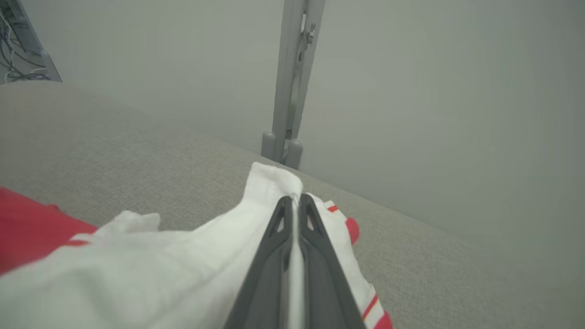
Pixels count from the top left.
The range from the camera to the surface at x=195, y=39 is 519 millimeters.
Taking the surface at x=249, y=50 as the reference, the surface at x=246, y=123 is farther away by 115 millimeters.
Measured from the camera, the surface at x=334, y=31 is 415 millimeters away.
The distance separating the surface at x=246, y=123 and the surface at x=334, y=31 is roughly 307 millimeters.
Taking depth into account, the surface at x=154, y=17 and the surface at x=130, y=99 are 313 millimeters apart.
